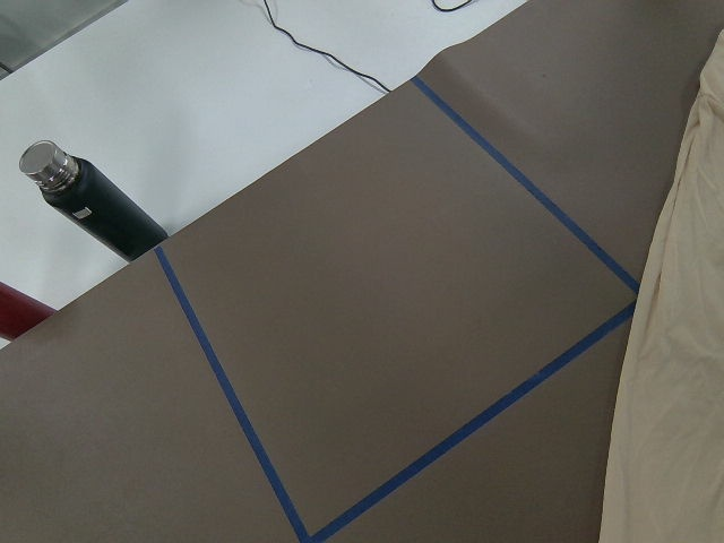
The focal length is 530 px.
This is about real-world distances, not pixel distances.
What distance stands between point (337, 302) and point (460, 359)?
0.15 meters

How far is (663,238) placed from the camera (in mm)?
534

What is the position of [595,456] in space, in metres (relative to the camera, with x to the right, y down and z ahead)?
(0.207, 0.162, 0.467)

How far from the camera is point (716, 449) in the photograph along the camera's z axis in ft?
1.47

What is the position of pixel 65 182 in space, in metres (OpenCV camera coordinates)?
(-0.355, -0.110, 0.626)

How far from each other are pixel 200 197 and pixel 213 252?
21.3 cm

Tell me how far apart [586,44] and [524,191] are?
0.23 m

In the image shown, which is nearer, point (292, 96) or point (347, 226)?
point (347, 226)

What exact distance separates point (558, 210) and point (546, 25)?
283 millimetres

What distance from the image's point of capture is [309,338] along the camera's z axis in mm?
573

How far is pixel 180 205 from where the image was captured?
32.56 inches

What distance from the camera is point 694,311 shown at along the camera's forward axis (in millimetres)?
498

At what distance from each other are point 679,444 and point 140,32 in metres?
1.11

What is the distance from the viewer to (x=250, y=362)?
575mm

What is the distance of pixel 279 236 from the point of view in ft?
2.09

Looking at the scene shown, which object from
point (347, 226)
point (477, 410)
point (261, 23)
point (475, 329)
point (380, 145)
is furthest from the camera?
point (261, 23)

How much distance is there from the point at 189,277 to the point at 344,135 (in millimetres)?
266

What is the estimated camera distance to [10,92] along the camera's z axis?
3.422ft

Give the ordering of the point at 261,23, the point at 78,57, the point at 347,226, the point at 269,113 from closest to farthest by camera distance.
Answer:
1. the point at 347,226
2. the point at 269,113
3. the point at 261,23
4. the point at 78,57

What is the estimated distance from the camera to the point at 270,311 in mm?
596

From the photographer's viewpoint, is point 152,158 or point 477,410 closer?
point 477,410

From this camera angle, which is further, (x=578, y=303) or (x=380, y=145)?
(x=380, y=145)

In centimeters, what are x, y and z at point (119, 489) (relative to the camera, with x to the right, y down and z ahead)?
(-25.3, 22.3, 54.5)
